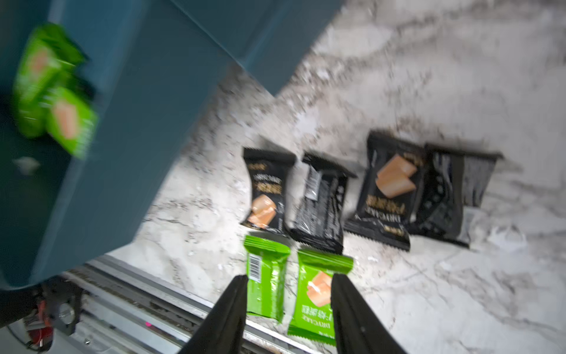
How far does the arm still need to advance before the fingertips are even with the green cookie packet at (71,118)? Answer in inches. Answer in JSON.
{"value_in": 3.8}
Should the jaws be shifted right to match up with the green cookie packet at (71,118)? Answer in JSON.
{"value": false}
